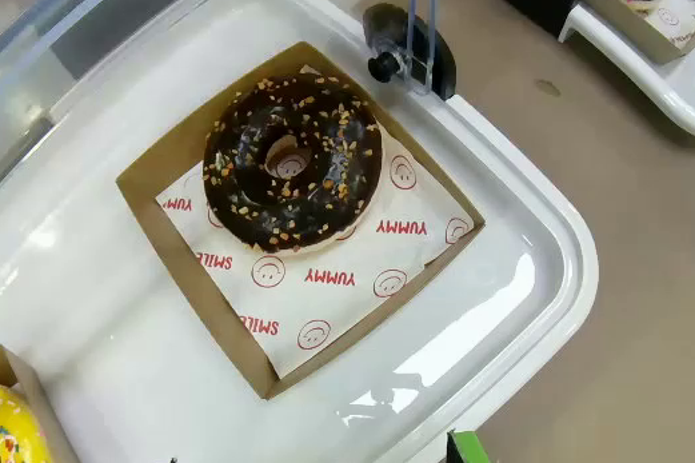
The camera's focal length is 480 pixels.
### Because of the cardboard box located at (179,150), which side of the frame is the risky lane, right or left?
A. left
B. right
A

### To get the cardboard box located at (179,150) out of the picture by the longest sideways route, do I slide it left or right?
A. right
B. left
A

